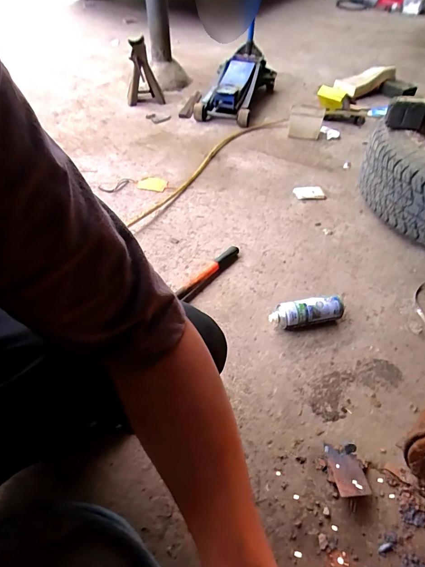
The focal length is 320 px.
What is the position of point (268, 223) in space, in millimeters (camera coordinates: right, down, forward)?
(191, -200, 1106)

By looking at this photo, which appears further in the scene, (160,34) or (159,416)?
(160,34)

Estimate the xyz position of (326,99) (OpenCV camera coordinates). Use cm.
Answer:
(52.5, -83.6, 153.1)

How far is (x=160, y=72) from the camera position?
5.968 ft

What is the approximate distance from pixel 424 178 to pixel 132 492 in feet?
3.397

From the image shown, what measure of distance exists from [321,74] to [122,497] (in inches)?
88.50

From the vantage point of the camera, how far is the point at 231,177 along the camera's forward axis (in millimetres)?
1305

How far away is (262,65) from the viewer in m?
1.732

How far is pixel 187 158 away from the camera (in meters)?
1.418

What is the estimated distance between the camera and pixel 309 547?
1.672 feet

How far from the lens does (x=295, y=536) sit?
20.45 inches

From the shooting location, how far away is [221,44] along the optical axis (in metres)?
2.417

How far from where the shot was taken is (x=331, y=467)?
0.569 meters

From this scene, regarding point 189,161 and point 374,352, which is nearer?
point 374,352

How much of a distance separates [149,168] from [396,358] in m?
1.088

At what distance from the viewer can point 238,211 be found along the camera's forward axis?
3.791 feet

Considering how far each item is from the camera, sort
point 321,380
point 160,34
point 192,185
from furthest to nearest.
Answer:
point 160,34 → point 192,185 → point 321,380

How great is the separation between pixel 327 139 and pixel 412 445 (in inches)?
52.30

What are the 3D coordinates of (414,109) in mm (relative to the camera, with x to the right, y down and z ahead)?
(573, -486, 936)

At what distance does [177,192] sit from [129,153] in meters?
0.300

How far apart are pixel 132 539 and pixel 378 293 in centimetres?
81.0

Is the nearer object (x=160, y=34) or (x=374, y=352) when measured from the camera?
(x=374, y=352)

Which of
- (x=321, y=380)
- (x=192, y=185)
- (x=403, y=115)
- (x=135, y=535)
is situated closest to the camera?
(x=135, y=535)
